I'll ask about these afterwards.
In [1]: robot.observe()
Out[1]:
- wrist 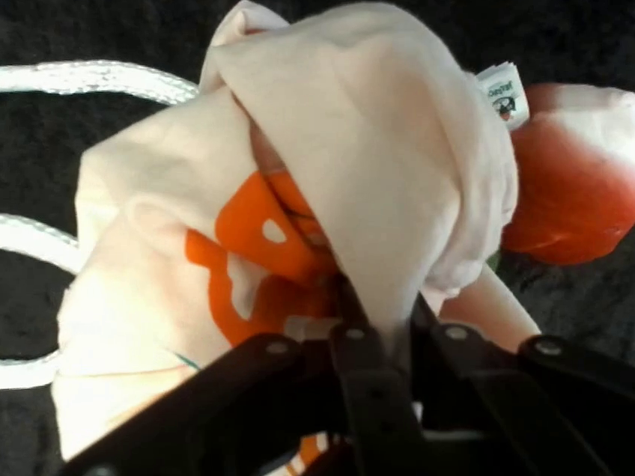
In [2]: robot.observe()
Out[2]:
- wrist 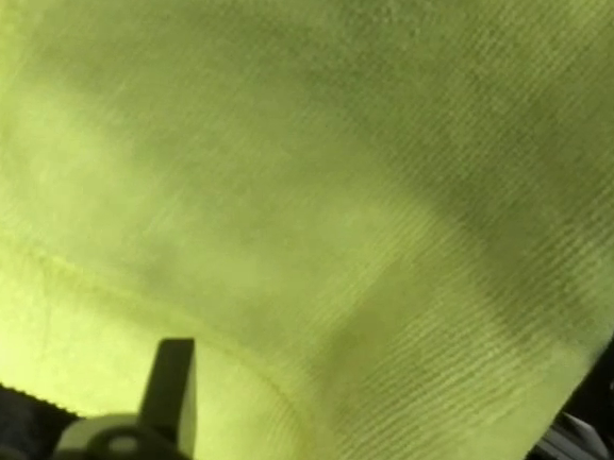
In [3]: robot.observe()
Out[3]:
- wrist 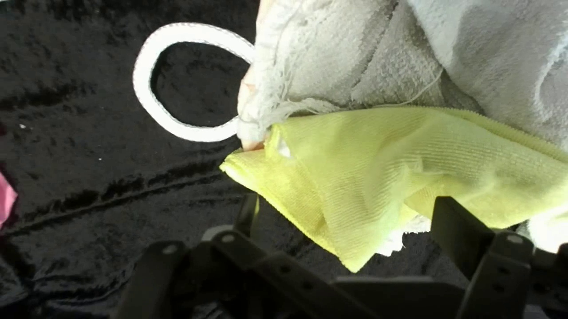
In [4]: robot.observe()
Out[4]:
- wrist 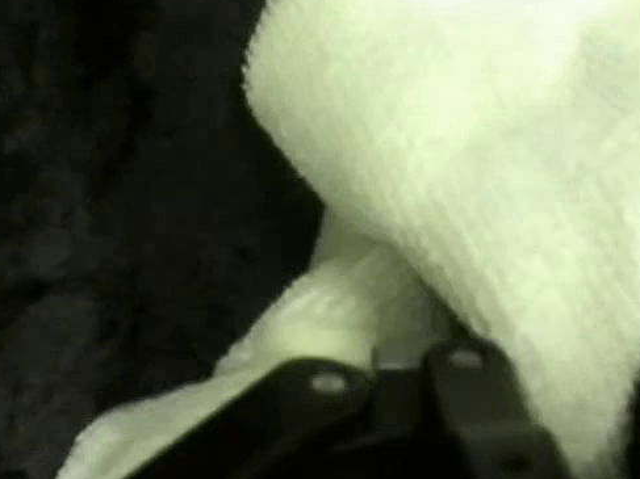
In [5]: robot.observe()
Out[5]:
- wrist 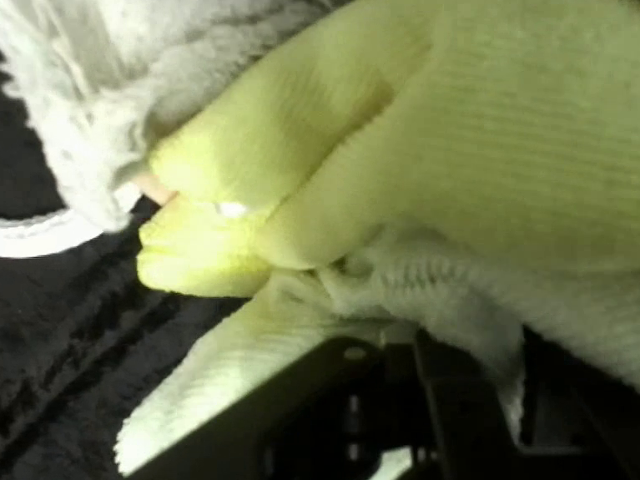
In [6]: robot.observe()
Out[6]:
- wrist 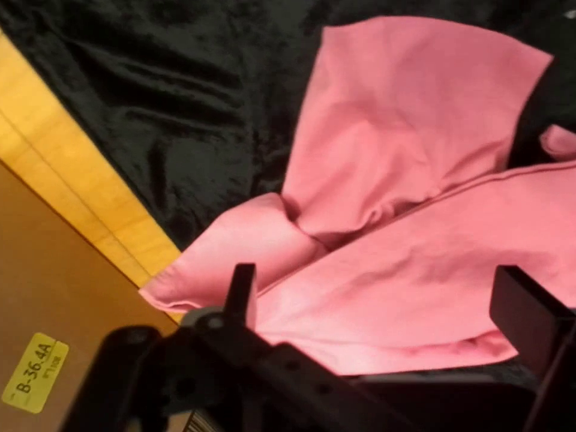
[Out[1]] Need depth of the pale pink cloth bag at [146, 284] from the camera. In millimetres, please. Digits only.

156

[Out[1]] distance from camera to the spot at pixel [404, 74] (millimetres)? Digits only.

147

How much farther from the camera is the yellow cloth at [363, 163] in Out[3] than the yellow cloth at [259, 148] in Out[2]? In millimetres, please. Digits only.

32

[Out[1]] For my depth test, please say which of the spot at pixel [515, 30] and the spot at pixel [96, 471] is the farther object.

spot at pixel [515, 30]

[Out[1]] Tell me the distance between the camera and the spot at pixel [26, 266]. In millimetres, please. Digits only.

261

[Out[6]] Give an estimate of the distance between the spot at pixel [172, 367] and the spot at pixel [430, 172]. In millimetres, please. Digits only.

195

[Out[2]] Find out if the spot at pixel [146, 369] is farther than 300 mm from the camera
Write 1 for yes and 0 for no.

0

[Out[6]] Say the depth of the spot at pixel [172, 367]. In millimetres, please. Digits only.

109

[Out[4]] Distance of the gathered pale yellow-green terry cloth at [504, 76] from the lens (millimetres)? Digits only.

143

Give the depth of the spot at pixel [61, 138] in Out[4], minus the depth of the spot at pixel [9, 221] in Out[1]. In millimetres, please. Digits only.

-77

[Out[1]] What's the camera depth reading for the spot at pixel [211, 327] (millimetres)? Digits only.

152

